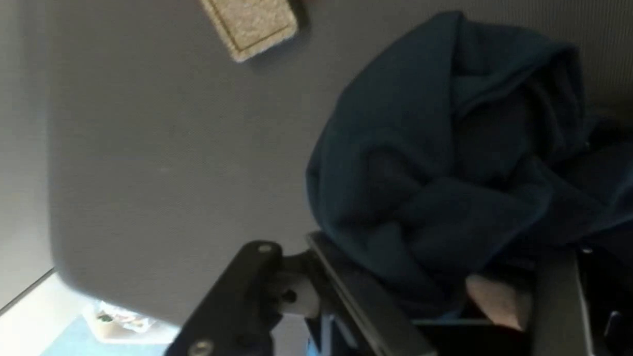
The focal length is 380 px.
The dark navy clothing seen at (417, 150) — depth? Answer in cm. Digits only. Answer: 11.0
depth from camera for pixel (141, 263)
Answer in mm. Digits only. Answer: 389
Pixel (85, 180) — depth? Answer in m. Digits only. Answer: 0.357
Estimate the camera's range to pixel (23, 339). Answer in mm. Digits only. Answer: 530
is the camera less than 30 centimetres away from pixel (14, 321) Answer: nope
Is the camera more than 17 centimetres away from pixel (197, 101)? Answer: yep
